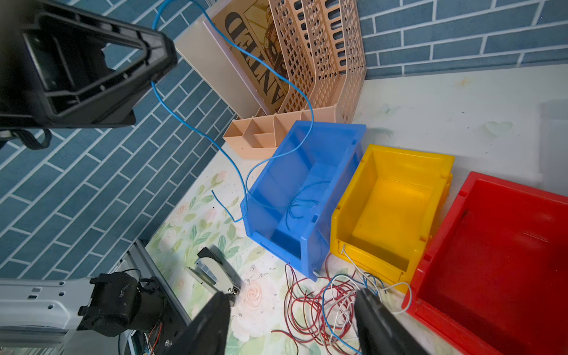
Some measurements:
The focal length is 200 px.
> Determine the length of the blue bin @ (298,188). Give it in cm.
24.2cm
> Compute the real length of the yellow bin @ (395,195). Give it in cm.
18.2cm
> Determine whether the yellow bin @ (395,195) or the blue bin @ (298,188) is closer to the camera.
The yellow bin
